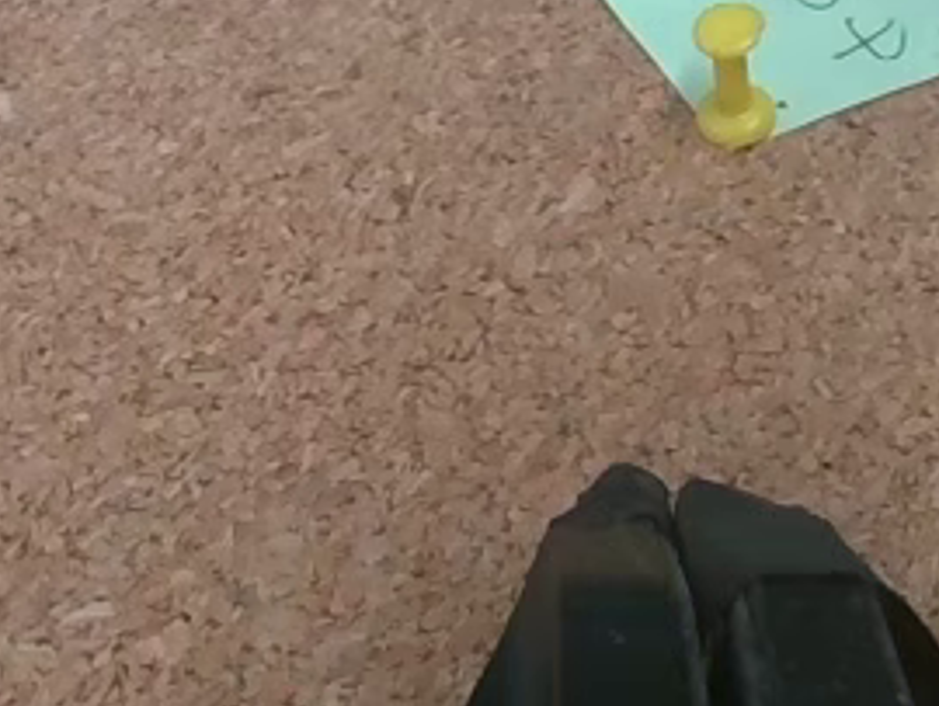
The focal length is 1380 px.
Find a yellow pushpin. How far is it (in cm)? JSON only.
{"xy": [735, 113], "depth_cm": 13.4}
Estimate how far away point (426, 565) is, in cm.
10.7
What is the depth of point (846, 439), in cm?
11.4
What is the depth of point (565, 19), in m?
0.148
